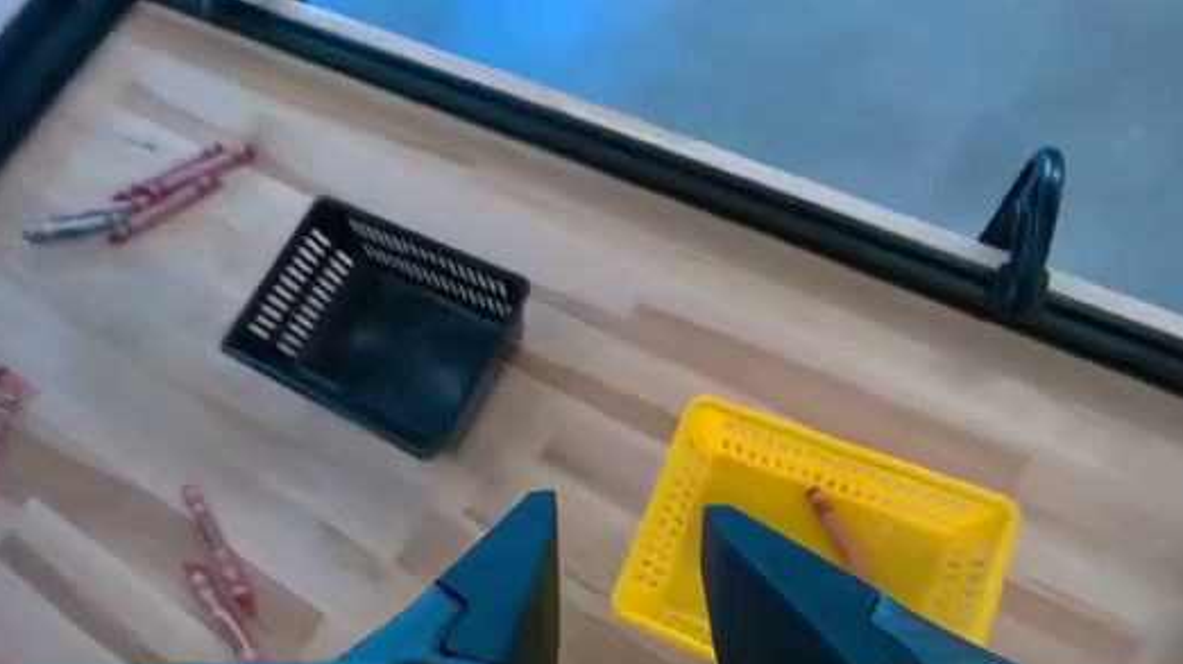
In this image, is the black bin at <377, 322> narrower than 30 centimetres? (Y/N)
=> Y
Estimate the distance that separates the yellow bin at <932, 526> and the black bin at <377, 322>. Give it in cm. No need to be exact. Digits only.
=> 34
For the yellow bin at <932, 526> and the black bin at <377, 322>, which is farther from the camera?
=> black bin
